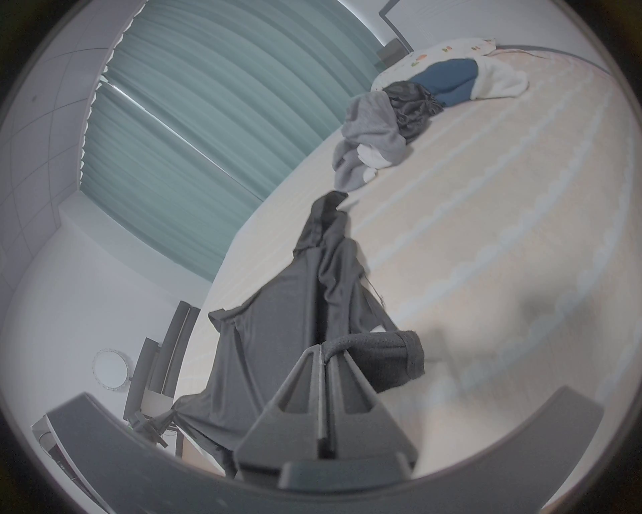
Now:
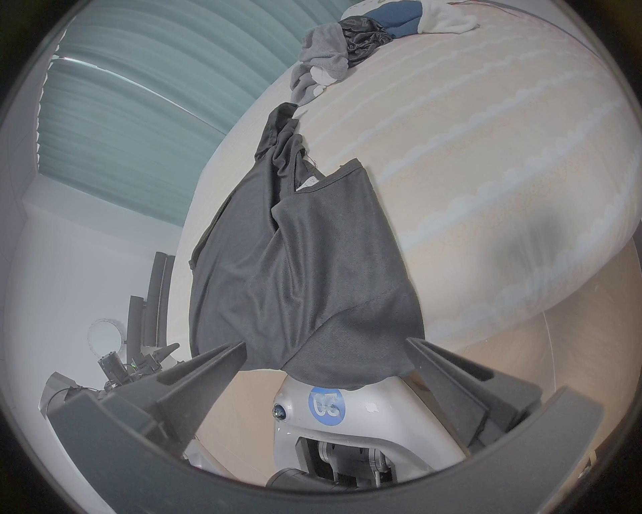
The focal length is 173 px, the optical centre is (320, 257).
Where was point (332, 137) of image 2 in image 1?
[405, 259]
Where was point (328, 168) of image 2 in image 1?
[404, 318]
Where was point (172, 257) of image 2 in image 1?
[196, 309]
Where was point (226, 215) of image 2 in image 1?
[255, 314]
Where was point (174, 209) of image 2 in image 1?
[204, 264]
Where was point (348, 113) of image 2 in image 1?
[423, 222]
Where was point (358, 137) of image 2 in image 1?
[450, 273]
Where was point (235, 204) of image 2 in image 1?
[266, 306]
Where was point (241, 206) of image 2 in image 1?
[273, 315]
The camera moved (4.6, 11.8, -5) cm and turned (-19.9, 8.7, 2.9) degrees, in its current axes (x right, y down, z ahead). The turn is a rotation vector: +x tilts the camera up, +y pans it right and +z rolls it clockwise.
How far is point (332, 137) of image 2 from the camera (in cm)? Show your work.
Same point in image 1: (405, 259)
Lens distortion: too large to triangulate
Estimated depth ≈ 23.1 cm
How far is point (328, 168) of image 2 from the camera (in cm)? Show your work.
Same point in image 1: (404, 318)
Lens distortion: too large to triangulate
Estimated depth ≈ 21.7 cm
